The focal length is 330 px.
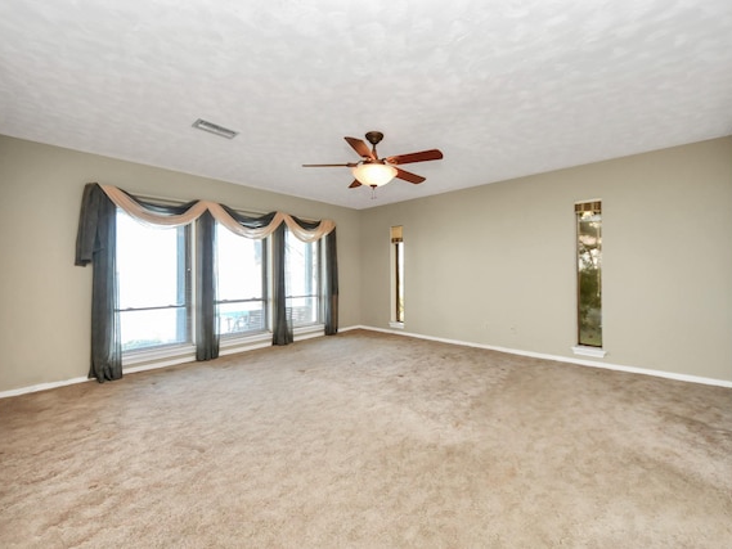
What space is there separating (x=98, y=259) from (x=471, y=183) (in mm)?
5090

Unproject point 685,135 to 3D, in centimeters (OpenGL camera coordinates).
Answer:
(335, 146, -337)

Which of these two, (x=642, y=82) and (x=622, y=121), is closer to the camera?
(x=642, y=82)

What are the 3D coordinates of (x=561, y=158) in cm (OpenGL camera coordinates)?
(246, 145, -409)

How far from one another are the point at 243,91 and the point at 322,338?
4.43 metres

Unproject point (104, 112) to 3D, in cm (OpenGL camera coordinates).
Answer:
(-230, 143, -301)

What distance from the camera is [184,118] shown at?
10.2ft

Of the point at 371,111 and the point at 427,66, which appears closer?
the point at 427,66

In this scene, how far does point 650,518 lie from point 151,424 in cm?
342

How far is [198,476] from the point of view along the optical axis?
2089 mm

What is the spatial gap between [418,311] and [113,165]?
16.4 ft

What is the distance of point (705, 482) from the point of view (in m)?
1.89

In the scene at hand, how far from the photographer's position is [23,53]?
7.28ft

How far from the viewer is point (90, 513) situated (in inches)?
70.6

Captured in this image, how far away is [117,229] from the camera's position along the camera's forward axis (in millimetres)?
4141

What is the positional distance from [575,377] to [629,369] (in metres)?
0.81

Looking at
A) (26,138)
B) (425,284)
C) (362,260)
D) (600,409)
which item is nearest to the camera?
(600,409)

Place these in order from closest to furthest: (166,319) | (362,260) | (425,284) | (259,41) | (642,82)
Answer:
(259,41), (642,82), (166,319), (425,284), (362,260)

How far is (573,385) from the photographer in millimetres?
3541

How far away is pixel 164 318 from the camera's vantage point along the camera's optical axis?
15.2 feet

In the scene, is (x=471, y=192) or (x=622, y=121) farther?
(x=471, y=192)

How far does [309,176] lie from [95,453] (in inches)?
148

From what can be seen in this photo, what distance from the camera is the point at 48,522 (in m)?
1.74
